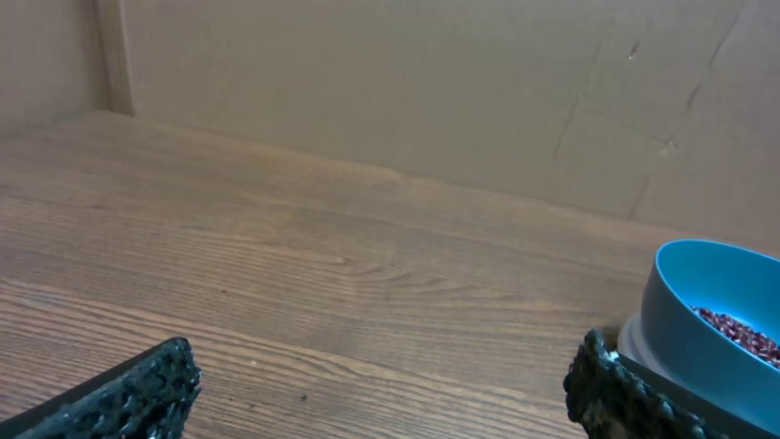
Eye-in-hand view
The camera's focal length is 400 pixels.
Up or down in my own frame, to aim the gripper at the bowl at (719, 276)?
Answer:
down
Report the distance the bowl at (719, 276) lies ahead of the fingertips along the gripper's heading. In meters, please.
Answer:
0.217 meters
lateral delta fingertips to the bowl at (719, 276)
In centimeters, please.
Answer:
right: 28.8 centimeters
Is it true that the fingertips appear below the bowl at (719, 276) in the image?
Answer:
yes
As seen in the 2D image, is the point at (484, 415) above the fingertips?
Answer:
no
